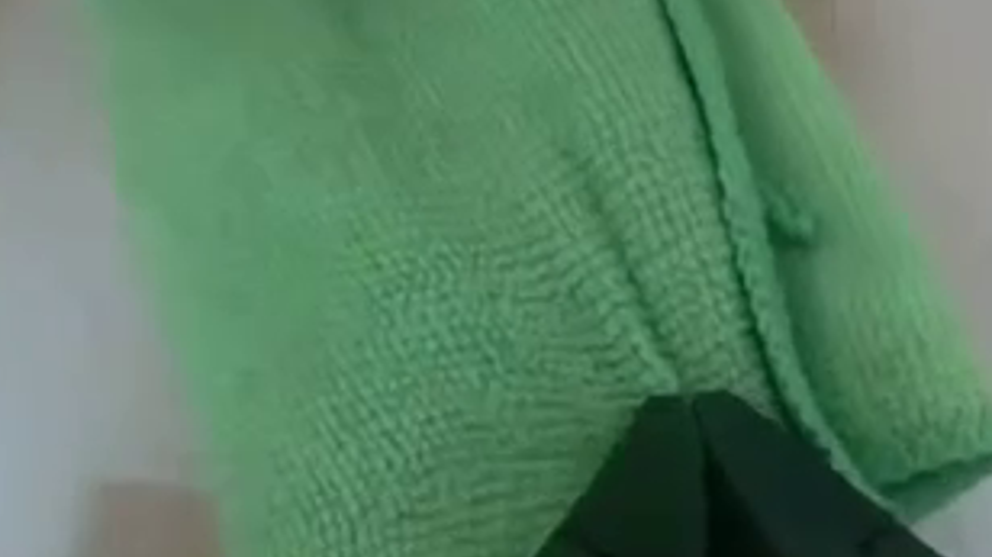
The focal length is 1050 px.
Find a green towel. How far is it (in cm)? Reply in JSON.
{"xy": [513, 214], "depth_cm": 12.5}
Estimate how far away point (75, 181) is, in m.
0.140
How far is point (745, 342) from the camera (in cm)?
11.4
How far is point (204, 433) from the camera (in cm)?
12.3
